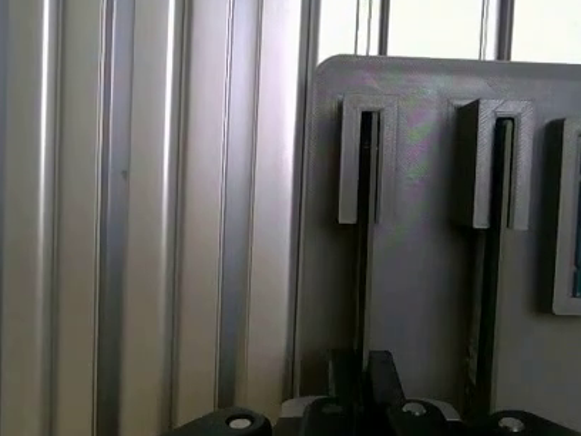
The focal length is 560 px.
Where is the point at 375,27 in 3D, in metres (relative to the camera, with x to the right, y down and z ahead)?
(0.027, -0.061, 0.178)

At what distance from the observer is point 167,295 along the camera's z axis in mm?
185

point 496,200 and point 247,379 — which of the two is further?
point 247,379

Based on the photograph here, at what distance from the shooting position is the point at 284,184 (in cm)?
18.0

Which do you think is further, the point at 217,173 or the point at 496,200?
the point at 217,173

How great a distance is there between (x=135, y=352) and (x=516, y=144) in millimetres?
134

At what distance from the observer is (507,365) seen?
17.3 centimetres

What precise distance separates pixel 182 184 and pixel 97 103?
0.038 meters

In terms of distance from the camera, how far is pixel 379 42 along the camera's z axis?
178mm

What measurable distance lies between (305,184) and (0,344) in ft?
0.374

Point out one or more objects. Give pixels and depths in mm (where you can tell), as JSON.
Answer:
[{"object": "ram", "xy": [363, 244]}, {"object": "slotted grey holder", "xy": [430, 288], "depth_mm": 173}]

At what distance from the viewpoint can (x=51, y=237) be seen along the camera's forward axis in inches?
7.36

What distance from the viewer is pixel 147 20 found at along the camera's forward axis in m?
0.179

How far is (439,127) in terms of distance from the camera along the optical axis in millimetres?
169

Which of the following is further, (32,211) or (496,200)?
(32,211)

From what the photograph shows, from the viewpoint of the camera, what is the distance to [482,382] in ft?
0.536

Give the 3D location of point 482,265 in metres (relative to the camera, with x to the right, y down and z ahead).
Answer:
(0.057, 0.014, 0.165)

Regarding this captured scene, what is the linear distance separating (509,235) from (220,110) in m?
0.099
